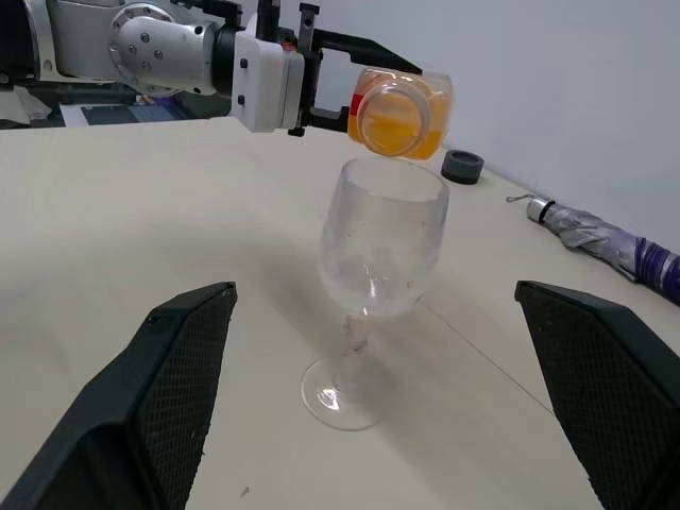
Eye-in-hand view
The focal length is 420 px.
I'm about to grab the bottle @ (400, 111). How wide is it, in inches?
Probably around 2.4 inches.
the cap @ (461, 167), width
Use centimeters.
About 6.0 centimeters.
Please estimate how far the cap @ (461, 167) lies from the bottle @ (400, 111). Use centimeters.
Somewhere around 46.3 centimeters.
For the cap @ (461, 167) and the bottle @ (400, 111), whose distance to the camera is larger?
It would be the cap.
